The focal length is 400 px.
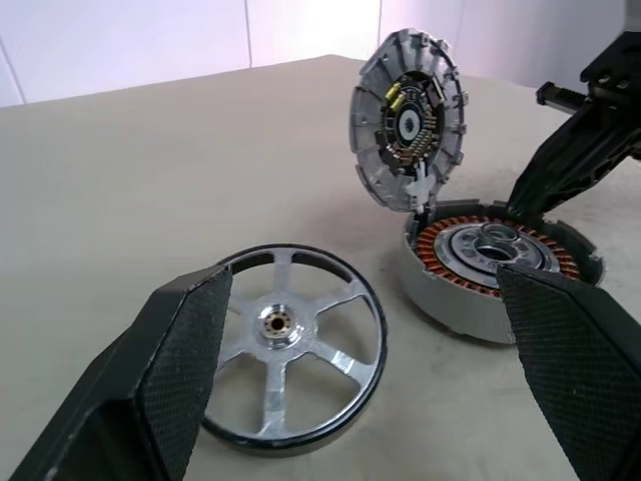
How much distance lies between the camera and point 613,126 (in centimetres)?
19.0

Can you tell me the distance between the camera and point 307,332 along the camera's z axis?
143 millimetres

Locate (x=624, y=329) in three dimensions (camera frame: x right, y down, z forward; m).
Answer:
(0.050, 0.015, 0.066)

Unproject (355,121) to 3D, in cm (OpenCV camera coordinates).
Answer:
(1.3, -5.2, 17.4)

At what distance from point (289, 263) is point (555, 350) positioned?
105 millimetres

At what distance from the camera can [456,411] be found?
0.145 meters

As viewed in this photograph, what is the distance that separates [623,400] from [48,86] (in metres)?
0.687

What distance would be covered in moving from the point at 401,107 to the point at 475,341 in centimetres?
11.6

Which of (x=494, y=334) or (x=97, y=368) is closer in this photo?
(x=97, y=368)

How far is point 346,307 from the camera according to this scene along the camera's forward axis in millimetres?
192

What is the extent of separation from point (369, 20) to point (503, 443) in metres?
0.977

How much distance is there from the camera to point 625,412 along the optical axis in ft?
0.200

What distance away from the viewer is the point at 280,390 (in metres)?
0.131

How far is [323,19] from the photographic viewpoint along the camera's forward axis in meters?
0.831

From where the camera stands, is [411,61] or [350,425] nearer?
[350,425]

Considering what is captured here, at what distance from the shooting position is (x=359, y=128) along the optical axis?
17.7 cm

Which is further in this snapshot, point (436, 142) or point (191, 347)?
point (436, 142)

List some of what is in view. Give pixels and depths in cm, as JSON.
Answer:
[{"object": "spoked rotor", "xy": [290, 350], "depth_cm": 13.9}, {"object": "lid", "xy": [411, 119], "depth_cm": 20.3}]
